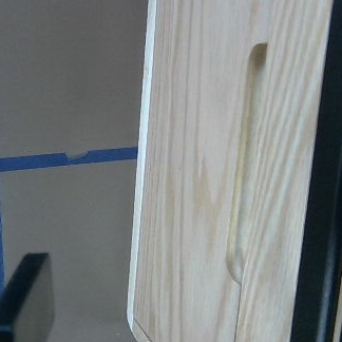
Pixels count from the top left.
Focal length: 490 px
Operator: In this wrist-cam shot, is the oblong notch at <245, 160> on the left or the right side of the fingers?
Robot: right
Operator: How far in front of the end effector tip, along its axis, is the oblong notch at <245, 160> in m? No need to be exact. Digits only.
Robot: 0.10
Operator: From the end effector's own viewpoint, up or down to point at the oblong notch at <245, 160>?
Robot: up
